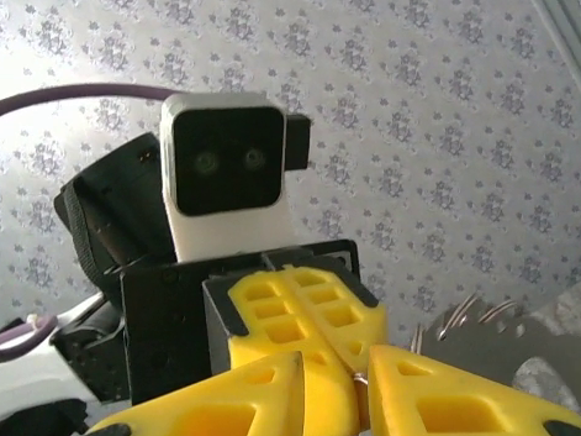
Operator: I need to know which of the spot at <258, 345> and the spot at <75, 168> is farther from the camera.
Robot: The spot at <75, 168>, I'd say.
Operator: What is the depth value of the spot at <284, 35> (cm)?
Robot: About 70.0 cm from the camera.
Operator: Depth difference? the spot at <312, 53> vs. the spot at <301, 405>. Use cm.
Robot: It's 61.3 cm deeper.
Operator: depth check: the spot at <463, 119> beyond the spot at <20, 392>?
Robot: yes
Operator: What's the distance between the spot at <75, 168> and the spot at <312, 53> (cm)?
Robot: Approximately 39.0 cm.
